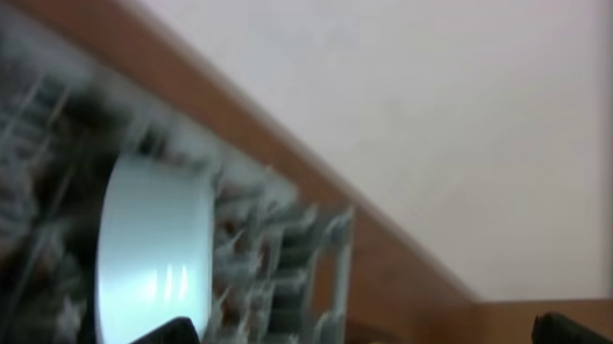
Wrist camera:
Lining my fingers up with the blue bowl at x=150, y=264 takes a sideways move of 4.2 inches to the left.
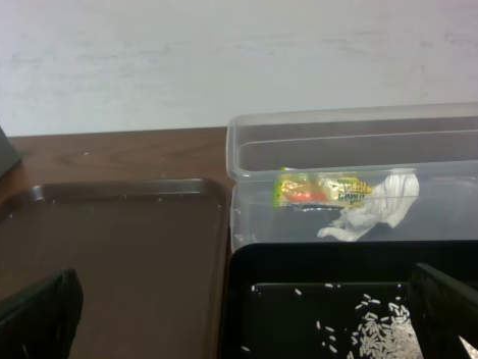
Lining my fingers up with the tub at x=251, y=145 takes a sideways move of 0.6 inches to the right.
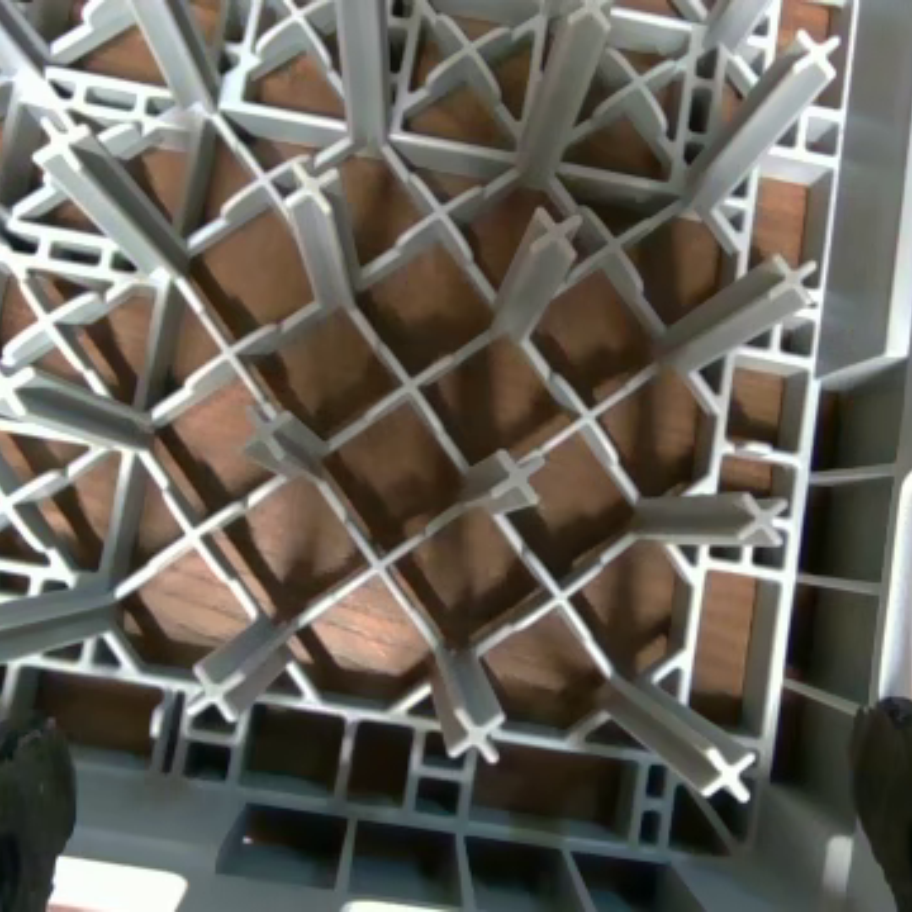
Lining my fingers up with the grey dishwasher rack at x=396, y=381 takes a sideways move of 0.7 inches to the left.
